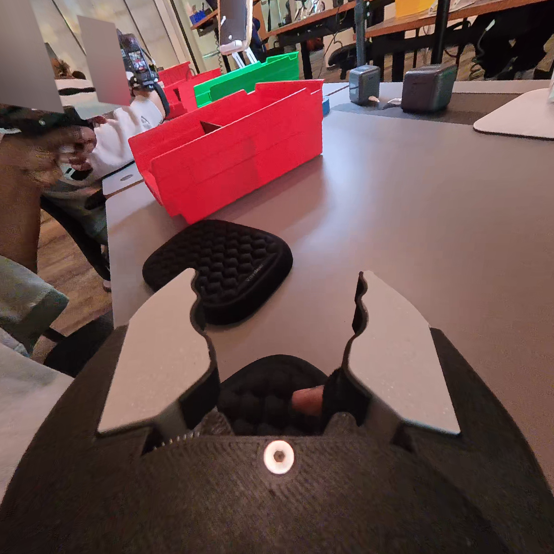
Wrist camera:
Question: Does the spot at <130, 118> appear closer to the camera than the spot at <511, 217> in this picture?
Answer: nope

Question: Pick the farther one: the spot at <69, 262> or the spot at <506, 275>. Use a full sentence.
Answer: Between the spot at <69, 262> and the spot at <506, 275>, the greater distance from the camera belongs to the spot at <69, 262>.

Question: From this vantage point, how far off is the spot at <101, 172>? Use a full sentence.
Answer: The distance from the camera to the spot at <101, 172> is 73.4 cm.

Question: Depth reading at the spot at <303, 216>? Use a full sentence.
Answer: The scene depth at the spot at <303, 216> is 32.8 cm.

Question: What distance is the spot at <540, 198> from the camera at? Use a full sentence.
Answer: The distance from the camera to the spot at <540, 198> is 24.3 cm.

